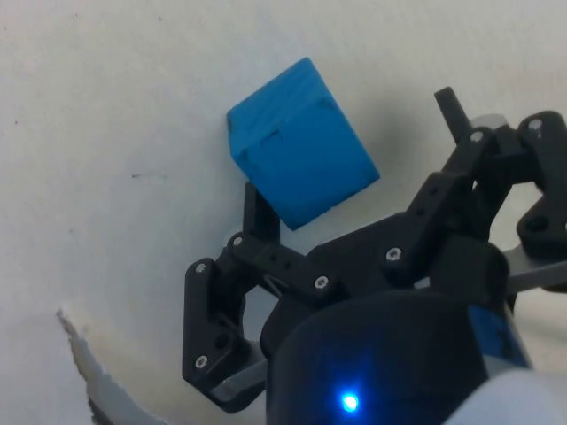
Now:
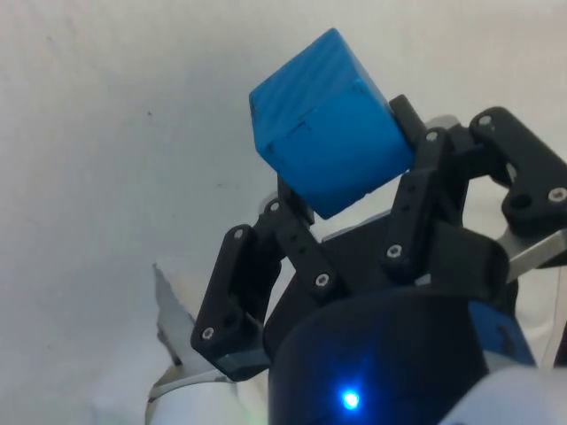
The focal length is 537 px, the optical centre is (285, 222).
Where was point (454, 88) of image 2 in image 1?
out of view
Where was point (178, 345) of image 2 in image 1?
out of view
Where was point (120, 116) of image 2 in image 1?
out of view
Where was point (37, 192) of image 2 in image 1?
out of view
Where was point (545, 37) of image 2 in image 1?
out of view
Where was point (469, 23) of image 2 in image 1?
out of view
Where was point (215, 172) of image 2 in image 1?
[121, 153]
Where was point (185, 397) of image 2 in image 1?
out of view
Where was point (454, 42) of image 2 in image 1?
out of view
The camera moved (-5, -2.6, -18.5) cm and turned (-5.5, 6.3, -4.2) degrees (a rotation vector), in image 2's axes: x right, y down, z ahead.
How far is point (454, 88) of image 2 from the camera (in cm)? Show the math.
Match in image 1: out of view, so can't triangulate
Depth ≈ 42.9 cm
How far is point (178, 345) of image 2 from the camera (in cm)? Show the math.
Match in image 1: out of view, so can't triangulate
Depth ≈ 57.9 cm
